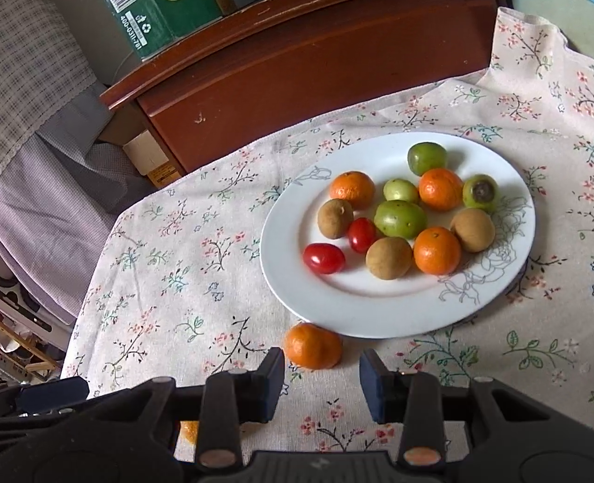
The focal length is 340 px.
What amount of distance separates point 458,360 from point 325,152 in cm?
24.6

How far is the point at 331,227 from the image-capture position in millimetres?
243

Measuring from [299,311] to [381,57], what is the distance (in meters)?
0.290

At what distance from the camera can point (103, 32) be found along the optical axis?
60.4cm

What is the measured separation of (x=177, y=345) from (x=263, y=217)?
0.138 meters

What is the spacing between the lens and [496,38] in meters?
0.271

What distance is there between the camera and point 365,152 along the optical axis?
30.8 cm

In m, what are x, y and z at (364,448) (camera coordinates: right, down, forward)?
(0.034, 0.107, 0.155)

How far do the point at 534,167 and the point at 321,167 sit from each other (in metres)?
0.190

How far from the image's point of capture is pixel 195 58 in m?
0.322

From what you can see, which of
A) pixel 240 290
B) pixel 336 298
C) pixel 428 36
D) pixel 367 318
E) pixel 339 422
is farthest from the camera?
pixel 428 36

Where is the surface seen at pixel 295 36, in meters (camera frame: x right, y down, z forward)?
(-0.004, -0.217, 0.321)

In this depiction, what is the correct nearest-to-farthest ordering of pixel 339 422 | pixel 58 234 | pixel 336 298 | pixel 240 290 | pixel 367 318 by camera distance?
pixel 339 422 < pixel 367 318 < pixel 336 298 < pixel 240 290 < pixel 58 234

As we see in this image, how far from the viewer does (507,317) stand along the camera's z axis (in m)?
0.168

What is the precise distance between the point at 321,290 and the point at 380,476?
0.176m

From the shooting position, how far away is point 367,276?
0.223 m

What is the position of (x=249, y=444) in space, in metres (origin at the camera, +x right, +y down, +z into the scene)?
(-0.030, 0.120, 0.181)

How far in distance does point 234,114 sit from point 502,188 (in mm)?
302

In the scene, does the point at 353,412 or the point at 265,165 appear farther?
the point at 265,165

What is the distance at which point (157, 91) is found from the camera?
36.0 cm

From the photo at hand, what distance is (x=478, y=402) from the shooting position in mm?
68

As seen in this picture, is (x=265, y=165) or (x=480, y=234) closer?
(x=480, y=234)

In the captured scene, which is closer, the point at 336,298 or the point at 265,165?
the point at 336,298
